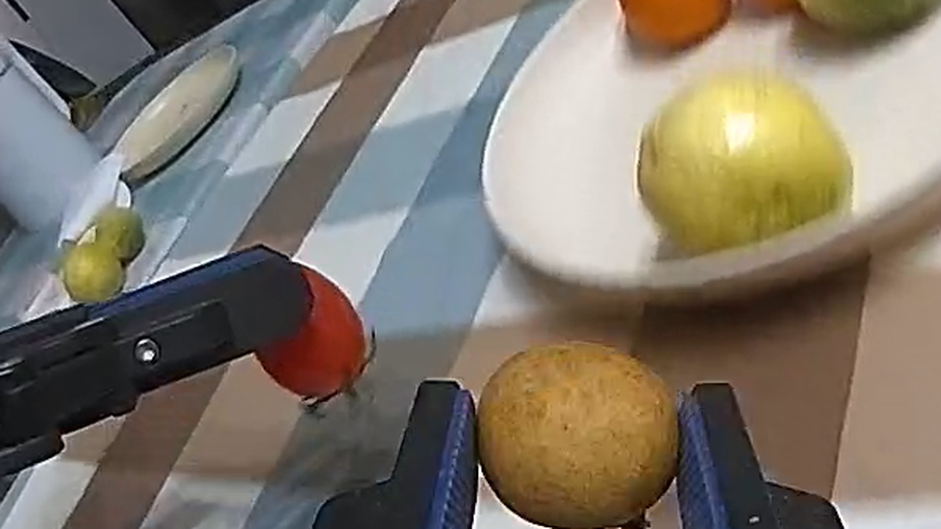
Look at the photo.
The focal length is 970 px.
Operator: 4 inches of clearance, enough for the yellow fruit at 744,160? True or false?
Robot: true
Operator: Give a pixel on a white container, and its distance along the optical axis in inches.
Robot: 19,134, 43 inches
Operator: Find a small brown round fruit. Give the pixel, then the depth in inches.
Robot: 579,435, 5 inches
